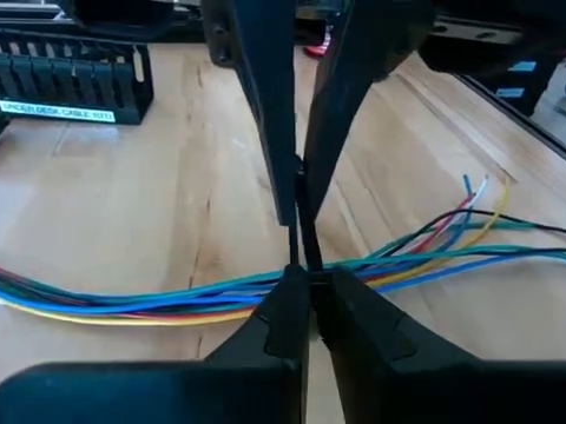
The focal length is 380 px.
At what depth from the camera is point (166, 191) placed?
244mm

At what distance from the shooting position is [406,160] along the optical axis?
29.0cm

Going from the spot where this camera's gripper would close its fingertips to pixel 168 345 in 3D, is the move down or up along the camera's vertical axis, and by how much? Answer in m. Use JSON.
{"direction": "down", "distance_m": 0.038}

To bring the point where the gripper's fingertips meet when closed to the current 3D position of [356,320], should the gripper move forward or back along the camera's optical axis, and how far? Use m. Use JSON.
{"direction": "back", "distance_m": 0.038}

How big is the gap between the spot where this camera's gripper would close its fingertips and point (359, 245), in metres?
0.113

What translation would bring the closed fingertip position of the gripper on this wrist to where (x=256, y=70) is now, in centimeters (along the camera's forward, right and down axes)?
(1.8, -1.9, -6.7)

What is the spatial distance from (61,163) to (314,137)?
0.201 metres

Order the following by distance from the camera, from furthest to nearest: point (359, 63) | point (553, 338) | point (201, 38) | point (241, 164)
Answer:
point (201, 38) → point (241, 164) → point (553, 338) → point (359, 63)

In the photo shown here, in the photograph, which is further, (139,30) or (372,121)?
(372,121)

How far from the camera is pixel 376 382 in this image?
2.43 inches

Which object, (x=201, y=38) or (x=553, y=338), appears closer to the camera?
(x=553, y=338)

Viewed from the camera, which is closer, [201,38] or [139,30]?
[139,30]

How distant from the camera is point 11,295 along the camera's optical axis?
0.171m

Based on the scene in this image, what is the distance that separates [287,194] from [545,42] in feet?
0.352

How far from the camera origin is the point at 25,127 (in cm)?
29.3

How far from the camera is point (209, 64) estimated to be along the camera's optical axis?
0.421m

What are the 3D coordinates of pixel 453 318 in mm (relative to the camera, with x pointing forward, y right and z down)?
(186, 83, 52)

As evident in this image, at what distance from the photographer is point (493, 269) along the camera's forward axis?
21.2cm

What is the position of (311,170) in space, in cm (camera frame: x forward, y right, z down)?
(14.4, 1.1, -1.6)

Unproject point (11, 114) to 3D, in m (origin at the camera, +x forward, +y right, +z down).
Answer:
(0.298, -0.214, -0.077)

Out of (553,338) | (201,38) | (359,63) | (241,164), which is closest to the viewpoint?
(359,63)

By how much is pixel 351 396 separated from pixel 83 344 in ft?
0.435

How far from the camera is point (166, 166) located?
0.869ft

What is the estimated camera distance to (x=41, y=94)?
289 millimetres

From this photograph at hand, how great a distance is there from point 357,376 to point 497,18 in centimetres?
12.9

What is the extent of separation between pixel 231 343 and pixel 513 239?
0.225m
